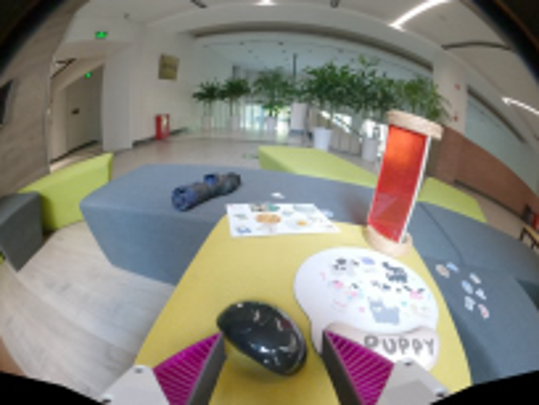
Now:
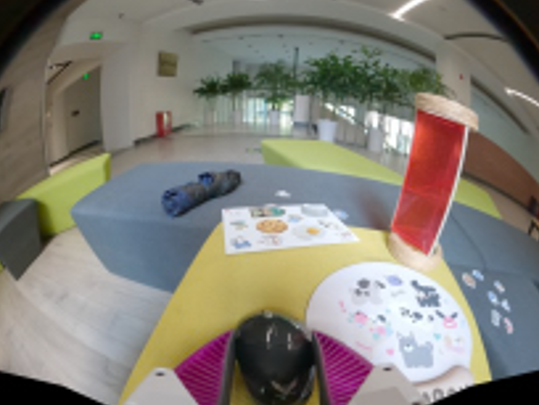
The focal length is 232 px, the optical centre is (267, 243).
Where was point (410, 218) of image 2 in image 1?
[383, 212]
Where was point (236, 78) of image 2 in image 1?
[235, 83]
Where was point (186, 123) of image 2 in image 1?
[184, 126]
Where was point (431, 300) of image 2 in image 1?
[400, 277]
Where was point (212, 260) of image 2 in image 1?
[220, 242]
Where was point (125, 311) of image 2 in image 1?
[128, 300]
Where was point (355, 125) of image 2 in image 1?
[350, 134]
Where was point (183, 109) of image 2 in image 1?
[182, 113]
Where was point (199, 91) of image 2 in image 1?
[198, 95]
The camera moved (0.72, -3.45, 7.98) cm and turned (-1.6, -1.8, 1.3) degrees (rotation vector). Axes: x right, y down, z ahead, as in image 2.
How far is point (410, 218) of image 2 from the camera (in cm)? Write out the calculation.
Same point in image 1: (383, 212)
Lens distortion: too large to triangulate
Depth ≈ 30.7 cm
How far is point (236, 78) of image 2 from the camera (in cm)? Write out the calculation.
Same point in image 1: (235, 83)
Lens distortion: too large to triangulate
Depth ≈ 500.7 cm
